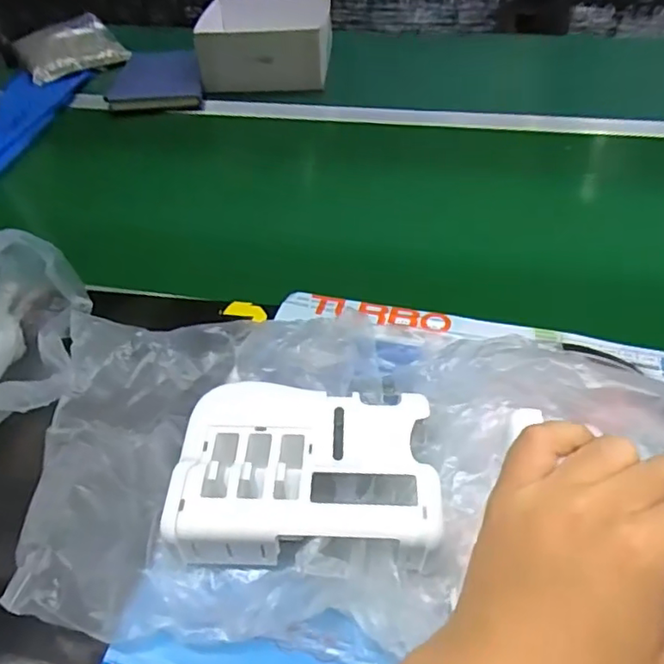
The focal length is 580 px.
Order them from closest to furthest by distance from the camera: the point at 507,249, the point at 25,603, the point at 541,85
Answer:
the point at 25,603 → the point at 541,85 → the point at 507,249

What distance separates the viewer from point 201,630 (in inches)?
14.19

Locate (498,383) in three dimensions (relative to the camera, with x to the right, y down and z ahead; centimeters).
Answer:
(13.0, 4.0, 45.8)

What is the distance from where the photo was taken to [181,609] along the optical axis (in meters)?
0.379

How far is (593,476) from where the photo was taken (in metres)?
0.229

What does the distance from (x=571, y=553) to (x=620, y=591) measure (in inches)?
0.79

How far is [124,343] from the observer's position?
0.482 metres

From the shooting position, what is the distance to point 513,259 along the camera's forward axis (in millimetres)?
1944

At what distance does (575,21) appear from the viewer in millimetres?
1971

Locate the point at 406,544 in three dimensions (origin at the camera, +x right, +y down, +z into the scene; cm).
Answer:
(4.7, 13.5, 37.1)

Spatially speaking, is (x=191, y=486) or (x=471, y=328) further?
(x=471, y=328)

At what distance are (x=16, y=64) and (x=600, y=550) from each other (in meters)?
1.280

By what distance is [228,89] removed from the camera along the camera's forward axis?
970 millimetres

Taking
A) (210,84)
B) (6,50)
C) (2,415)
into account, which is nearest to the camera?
(2,415)

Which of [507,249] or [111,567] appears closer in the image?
[111,567]

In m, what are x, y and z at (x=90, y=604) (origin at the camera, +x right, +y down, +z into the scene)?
(-0.150, 0.169, 0.363)

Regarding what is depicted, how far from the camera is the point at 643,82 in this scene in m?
1.376

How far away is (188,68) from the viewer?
976 millimetres

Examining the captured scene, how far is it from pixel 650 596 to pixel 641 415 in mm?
273

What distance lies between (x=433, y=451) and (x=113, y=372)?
26.2 centimetres

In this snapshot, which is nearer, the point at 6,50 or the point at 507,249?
the point at 6,50

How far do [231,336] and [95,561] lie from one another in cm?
21.4

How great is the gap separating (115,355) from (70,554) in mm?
164
